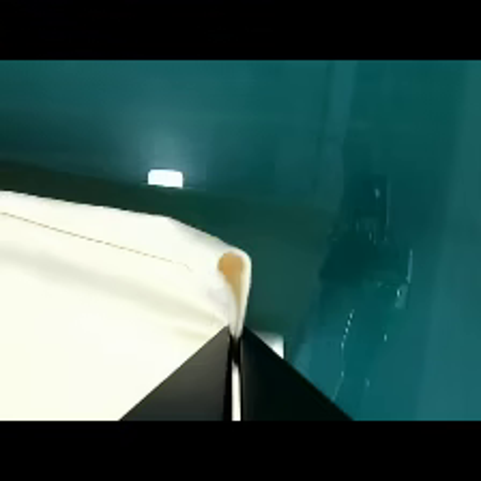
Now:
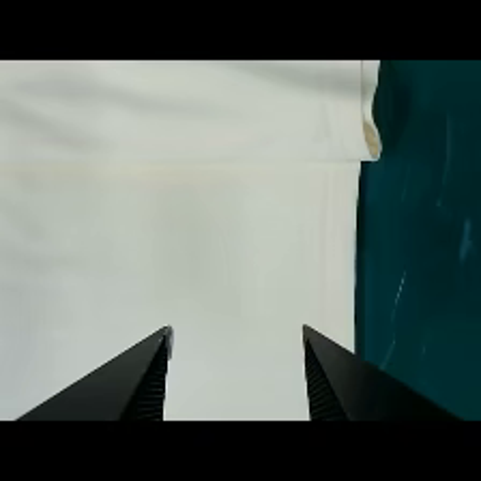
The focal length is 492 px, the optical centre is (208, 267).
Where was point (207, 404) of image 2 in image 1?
out of view
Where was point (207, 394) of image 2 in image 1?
out of view
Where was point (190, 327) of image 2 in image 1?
out of view
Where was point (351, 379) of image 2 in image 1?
on the gripper
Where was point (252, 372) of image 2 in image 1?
out of view
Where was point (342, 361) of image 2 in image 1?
on the gripper
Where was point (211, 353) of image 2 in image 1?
out of view
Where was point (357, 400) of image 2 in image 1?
on the gripper
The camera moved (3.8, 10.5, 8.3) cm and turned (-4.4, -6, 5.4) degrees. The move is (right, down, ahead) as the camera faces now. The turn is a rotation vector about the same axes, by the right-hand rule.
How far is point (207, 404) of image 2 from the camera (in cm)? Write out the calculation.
Same point in image 1: out of view, so can't triangulate
Depth ≈ 34.3 cm
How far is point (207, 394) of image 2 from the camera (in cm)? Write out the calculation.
Same point in image 1: out of view, so can't triangulate
Depth ≈ 34.1 cm
